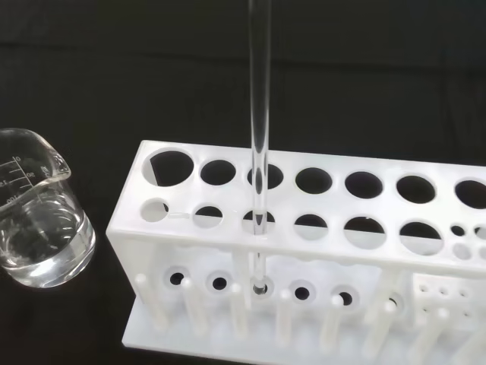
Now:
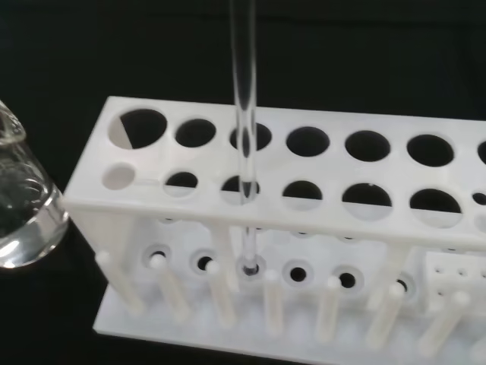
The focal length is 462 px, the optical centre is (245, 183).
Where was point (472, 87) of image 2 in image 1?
[451, 126]
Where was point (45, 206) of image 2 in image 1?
[78, 232]
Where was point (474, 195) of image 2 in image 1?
[452, 228]
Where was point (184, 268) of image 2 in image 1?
[202, 287]
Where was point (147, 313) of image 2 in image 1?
[170, 328]
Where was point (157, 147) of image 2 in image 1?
[186, 185]
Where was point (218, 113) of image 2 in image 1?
[237, 155]
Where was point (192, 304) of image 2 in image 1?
[210, 320]
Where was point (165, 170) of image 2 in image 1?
[193, 205]
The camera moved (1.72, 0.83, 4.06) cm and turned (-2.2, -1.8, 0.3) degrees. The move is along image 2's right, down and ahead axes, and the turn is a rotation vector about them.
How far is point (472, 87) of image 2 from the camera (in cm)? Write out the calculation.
Match in image 1: (451, 126)
Lens distortion: small
Without the rotation = (451, 126) rotated by (2.2, 1.8, -0.3) degrees = (470, 106)
Shift in y = 106 - 87 = 19 px
Pixels from centre = 106 - 183 = -77 px
Depth = (focal length · move down - pixels from centre · move ahead) / shift = (462 · 0.83 - (-77) · 4.06) / 19 = (383.46 - (-312.62)) / 19 = 696.08 / 19 = 36.6 cm
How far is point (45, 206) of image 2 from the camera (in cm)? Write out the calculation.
Match in image 1: (78, 232)
Lens distortion: small
Without the rotation = (78, 232) rotated by (2.2, 1.8, -0.3) degrees = (95, 215)
Shift in x = 95 - 45 = 50 px
Pixels from centre = 95 - 245 = -150 px
Depth = (focal length · move right - pixels from centre · move ahead) / shift = (462 · 1.72 - (-150) · 4.06) / 50 = (794.64 - (-609)) / 50 = 1403.64 / 50 = 28.1 cm
